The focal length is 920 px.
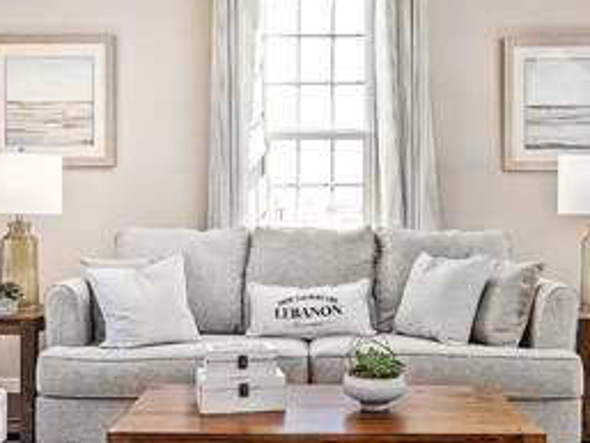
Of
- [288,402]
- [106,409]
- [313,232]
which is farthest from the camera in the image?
[313,232]

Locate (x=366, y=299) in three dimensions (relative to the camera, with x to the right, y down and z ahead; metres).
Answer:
(0.33, 0.36, 4.25)

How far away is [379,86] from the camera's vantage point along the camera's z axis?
4839mm

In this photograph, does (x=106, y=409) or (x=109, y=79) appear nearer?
(x=106, y=409)

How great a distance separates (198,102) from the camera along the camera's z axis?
16.4 feet

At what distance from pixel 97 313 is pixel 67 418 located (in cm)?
55

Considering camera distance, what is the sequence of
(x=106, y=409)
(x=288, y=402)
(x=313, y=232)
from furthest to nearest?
1. (x=313, y=232)
2. (x=106, y=409)
3. (x=288, y=402)

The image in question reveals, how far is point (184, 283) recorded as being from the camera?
4.24 meters

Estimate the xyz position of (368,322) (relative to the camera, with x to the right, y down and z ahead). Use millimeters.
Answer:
(337, 461, 4191)

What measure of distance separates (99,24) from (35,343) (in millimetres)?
1836

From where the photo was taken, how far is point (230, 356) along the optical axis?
2671mm

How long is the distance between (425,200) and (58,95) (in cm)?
205

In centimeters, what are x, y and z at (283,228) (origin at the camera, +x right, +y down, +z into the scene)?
(-6, 3, 459)

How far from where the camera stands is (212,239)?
450cm

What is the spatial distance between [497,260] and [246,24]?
1798mm

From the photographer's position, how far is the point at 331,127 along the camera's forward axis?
5.04 meters

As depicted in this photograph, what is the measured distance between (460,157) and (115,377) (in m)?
2.26

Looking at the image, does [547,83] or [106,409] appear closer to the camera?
[106,409]

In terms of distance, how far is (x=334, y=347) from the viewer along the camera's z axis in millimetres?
3855

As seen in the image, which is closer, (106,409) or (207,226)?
(106,409)

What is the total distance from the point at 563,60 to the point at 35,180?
2799 millimetres

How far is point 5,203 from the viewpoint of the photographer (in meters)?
4.39

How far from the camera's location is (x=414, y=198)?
15.7ft
